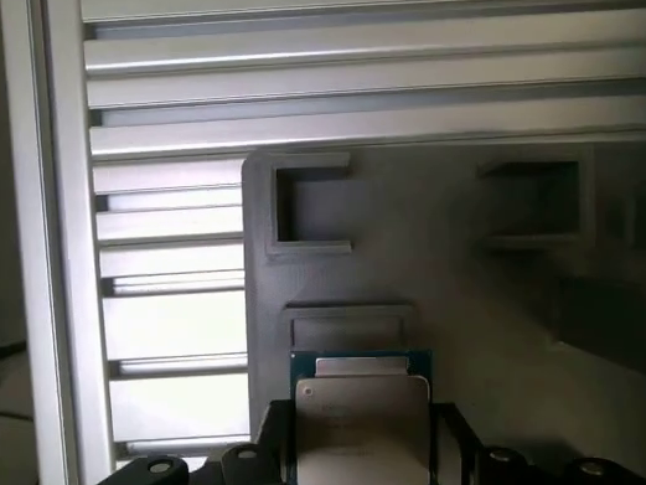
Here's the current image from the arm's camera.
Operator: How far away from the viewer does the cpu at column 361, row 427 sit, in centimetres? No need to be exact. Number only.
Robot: 14
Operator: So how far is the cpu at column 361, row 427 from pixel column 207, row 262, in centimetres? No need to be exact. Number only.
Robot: 12
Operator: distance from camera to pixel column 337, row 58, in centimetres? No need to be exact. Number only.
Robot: 23
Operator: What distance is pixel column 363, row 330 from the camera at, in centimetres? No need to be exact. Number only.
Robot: 21
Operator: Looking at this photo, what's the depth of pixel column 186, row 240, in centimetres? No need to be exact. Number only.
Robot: 23
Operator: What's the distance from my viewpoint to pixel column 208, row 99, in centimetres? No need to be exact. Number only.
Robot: 23
